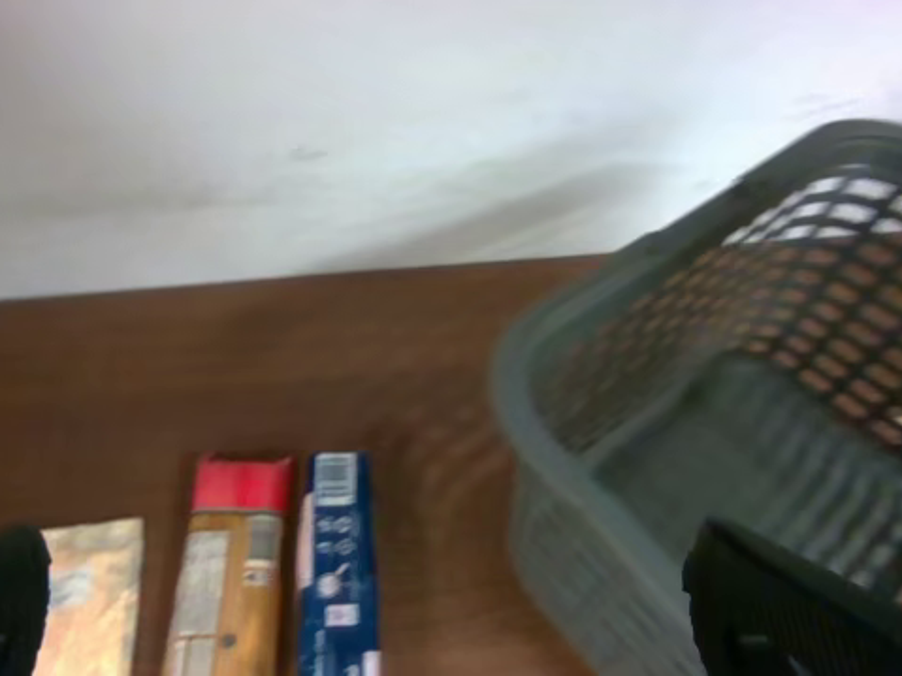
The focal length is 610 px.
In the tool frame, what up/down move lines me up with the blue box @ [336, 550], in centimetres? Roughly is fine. down: 28
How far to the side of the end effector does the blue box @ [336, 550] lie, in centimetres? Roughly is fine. left: 4
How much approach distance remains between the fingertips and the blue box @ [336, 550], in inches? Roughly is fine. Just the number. 11
